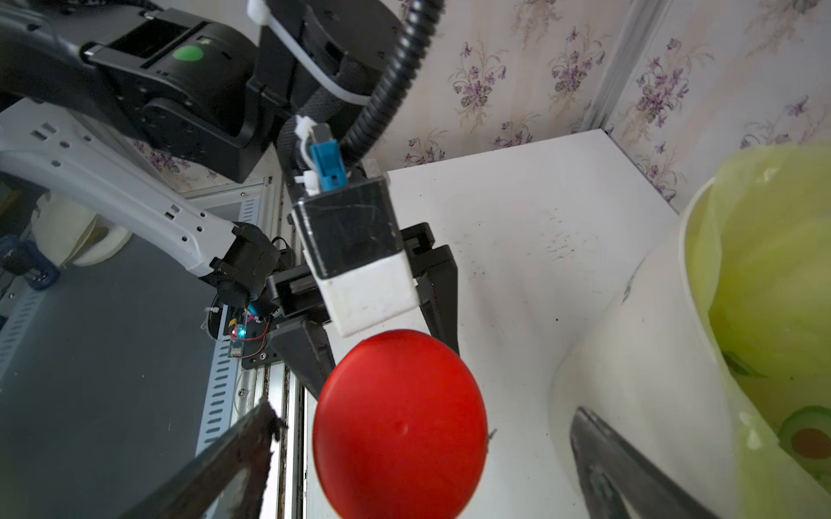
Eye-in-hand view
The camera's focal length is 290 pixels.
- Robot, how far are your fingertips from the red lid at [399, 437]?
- 2.1 centimeters
